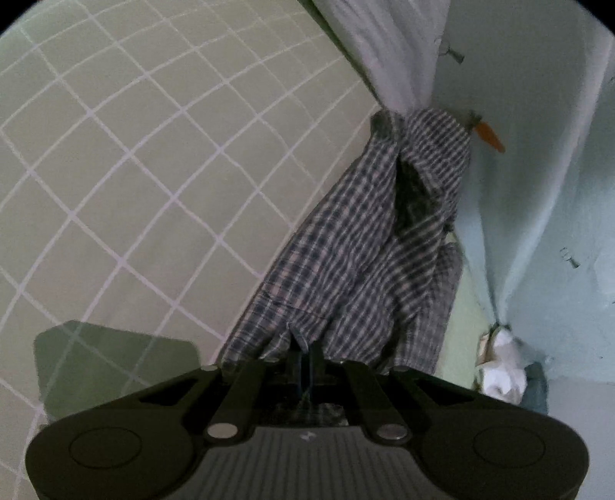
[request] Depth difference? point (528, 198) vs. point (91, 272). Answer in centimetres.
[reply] 19.2 cm more distance.
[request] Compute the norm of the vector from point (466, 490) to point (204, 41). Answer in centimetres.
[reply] Looks like 31.9 cm.
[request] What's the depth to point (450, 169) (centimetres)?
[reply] The camera is 35.2 cm from point (450, 169).
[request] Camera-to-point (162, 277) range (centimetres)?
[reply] Estimated at 17.4 cm.
